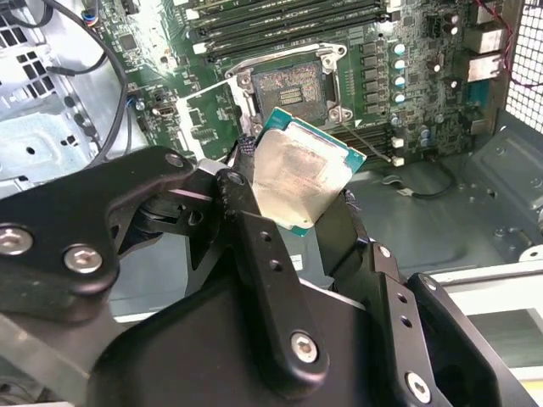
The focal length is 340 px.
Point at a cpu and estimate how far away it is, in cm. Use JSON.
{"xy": [299, 180], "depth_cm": 14.5}
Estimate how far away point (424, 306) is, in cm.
10.5
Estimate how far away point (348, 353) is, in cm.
7.4
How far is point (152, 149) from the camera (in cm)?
10.2
